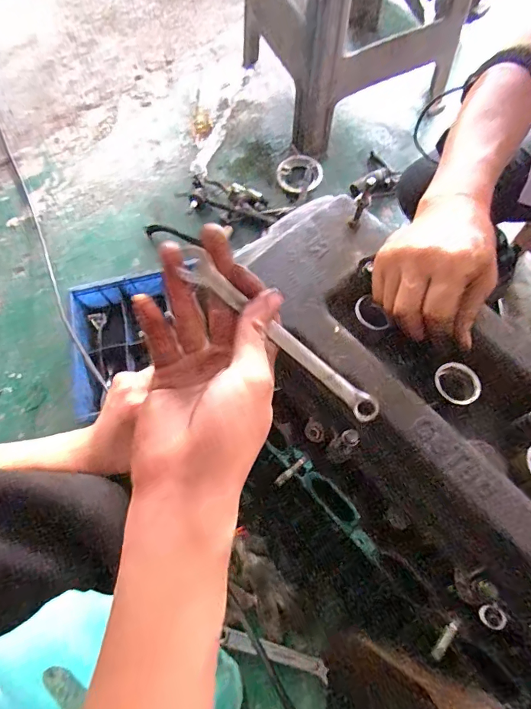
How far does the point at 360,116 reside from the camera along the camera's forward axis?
1254 millimetres

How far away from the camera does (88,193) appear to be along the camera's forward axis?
46.05 inches

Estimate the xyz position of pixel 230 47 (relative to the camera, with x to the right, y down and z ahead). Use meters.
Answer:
(-0.116, -1.012, 1.378)

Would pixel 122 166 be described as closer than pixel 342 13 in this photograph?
No

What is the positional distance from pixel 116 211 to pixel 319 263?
0.97 m

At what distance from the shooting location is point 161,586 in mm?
200

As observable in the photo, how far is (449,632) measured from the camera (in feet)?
1.09

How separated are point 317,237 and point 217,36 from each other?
4.579 ft

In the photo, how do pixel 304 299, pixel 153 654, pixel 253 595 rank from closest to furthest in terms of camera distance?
pixel 153 654
pixel 304 299
pixel 253 595

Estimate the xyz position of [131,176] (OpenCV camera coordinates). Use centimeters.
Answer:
(-37.9, -50.3, 118.3)

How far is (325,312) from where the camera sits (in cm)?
35.0

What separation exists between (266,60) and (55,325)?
3.281 feet

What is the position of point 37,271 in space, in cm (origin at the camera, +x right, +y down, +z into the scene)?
(-59.1, -21.4, 108.4)

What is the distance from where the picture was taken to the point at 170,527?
0.679 ft

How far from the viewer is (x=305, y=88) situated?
1.08 m

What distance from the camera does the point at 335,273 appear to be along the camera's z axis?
0.36 metres

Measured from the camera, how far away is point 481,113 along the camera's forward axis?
0.39 meters

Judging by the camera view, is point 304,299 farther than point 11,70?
No

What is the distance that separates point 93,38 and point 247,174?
764 mm

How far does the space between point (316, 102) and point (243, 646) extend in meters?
1.26

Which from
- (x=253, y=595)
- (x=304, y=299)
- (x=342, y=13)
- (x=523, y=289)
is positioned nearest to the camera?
(x=304, y=299)

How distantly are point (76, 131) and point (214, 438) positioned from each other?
1.34m
